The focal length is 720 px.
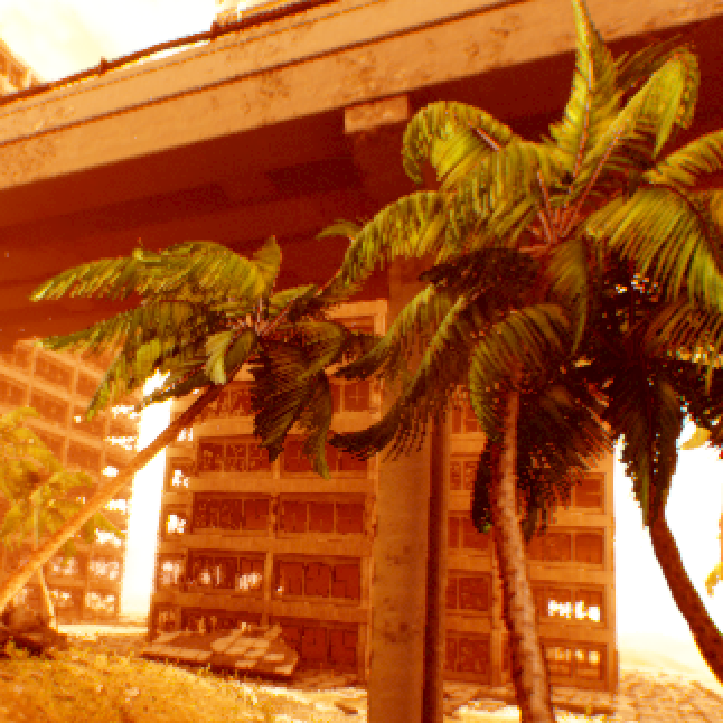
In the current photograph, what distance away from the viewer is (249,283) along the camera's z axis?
1239 cm

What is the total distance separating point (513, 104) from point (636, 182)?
33.0ft

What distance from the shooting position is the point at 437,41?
19.1 meters

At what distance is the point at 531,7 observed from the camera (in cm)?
1851

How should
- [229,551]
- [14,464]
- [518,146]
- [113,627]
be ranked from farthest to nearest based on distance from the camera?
1. [113,627]
2. [229,551]
3. [14,464]
4. [518,146]

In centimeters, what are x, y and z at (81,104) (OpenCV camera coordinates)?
(-886, -797, 2251)

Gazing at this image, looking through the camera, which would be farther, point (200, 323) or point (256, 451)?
point (256, 451)

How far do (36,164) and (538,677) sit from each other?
21751 millimetres

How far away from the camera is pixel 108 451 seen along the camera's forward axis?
6102 cm

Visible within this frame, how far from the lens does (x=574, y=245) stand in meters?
11.0

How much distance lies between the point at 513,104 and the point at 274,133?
6175 mm

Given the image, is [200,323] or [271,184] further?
[271,184]

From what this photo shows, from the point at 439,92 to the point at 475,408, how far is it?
1208 cm

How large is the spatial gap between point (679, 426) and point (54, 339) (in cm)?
982

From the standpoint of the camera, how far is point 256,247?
26.8m

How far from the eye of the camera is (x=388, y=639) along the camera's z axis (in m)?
18.2

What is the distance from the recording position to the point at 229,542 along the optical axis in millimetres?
35014

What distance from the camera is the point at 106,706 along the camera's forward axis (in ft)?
55.1

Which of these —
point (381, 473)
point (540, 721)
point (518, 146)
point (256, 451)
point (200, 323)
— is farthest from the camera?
point (256, 451)

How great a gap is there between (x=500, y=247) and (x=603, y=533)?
3172cm

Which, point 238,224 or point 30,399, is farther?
point 30,399

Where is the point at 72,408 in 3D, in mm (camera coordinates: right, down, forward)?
(-24243, 3931, 56910)

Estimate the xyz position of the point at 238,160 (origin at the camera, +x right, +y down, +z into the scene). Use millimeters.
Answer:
(-3762, -5803, 21662)
